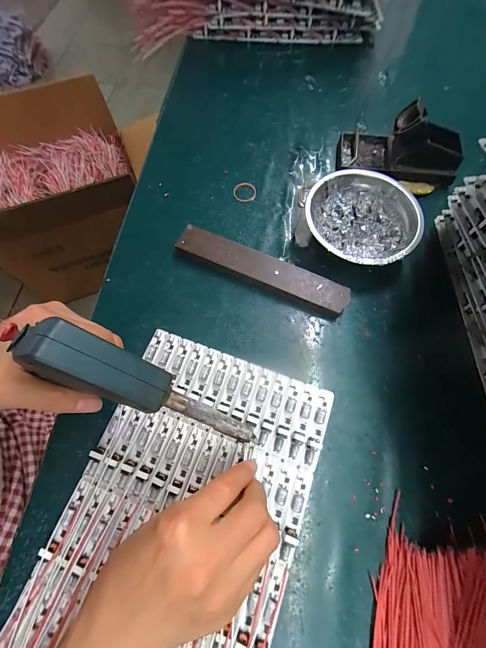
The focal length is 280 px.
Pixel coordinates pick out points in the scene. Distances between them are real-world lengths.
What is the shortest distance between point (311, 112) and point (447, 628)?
0.586m

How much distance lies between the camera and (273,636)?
21.5cm

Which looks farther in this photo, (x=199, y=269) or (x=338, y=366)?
(x=199, y=269)

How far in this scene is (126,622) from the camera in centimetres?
15.7

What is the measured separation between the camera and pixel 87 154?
91.0 centimetres

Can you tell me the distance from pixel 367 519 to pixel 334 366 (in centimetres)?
13.4

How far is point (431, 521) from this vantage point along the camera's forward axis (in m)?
0.238

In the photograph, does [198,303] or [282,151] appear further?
[282,151]

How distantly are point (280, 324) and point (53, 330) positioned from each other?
0.688 feet

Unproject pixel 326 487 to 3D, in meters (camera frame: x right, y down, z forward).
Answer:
(0.074, 0.146, 0.250)

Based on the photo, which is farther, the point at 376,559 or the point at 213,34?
the point at 213,34

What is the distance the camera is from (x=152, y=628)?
15.7 centimetres

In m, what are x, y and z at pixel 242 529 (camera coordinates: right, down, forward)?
(0.000, 0.129, 0.177)

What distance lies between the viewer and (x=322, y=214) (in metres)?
0.346

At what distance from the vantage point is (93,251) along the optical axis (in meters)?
0.861

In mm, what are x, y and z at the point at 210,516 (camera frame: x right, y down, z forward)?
(-20, 121, 177)

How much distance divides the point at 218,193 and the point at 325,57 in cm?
33.8

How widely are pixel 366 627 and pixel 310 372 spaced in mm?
200

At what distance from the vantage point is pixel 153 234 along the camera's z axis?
1.151 ft

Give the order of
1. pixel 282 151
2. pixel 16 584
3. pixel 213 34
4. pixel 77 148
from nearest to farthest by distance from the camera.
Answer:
pixel 16 584, pixel 282 151, pixel 213 34, pixel 77 148

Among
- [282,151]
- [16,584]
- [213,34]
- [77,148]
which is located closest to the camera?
[16,584]

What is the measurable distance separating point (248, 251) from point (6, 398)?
251 millimetres

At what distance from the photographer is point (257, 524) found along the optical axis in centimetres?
18.2
